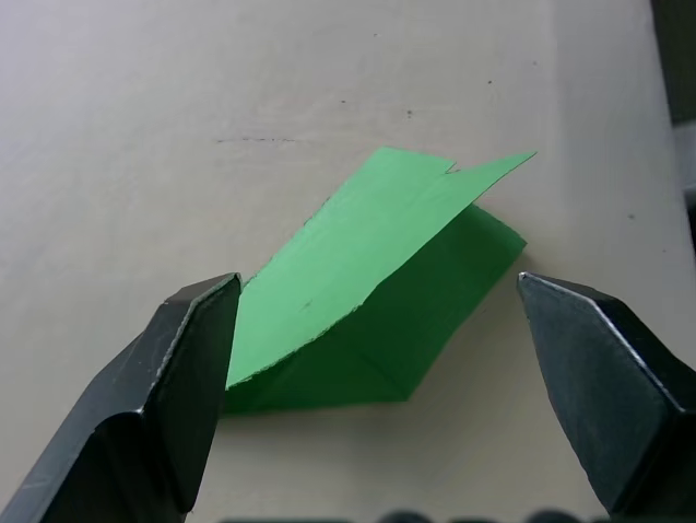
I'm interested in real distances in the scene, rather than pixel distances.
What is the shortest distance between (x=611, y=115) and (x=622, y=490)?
18.1cm

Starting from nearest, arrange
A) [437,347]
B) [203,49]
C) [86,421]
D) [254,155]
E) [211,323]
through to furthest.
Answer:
[86,421], [211,323], [437,347], [254,155], [203,49]

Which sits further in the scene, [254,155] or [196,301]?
[254,155]

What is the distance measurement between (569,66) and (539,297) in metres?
0.163

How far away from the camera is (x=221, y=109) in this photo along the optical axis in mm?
192

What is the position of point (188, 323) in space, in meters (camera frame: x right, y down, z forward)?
(-0.026, 0.010, 0.070)

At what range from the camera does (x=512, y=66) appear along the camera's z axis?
20.4 cm

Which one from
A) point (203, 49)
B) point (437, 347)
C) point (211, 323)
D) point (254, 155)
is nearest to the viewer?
point (211, 323)

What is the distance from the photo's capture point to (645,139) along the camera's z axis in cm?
19.0

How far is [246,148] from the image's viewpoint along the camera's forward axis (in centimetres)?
18.5

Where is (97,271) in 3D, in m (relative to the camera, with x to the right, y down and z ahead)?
(-0.096, 0.004, 0.163)

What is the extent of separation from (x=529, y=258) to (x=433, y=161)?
5.4cm

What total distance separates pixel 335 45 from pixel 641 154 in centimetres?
14.8

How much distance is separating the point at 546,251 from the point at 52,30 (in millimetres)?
250

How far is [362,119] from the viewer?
191 millimetres

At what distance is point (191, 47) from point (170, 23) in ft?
0.066

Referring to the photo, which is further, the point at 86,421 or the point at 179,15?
the point at 179,15

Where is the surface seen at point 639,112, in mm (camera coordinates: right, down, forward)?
(135, -69, 196)

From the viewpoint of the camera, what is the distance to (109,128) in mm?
187

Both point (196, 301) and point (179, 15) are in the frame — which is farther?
point (179, 15)

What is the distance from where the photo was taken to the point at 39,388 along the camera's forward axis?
0.146 m

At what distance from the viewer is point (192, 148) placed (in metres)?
0.184

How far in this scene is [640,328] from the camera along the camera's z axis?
70 millimetres
